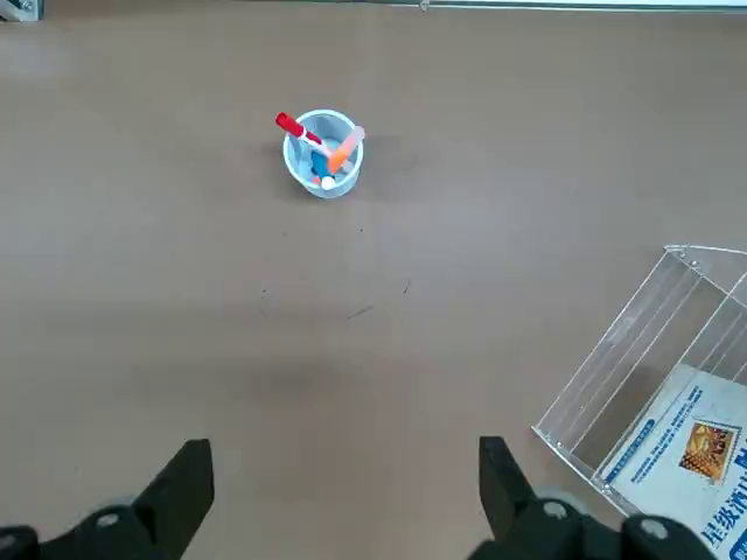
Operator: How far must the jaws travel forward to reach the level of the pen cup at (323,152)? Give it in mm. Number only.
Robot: 400
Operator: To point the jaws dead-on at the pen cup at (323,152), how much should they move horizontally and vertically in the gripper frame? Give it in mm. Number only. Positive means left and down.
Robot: [54, -163]
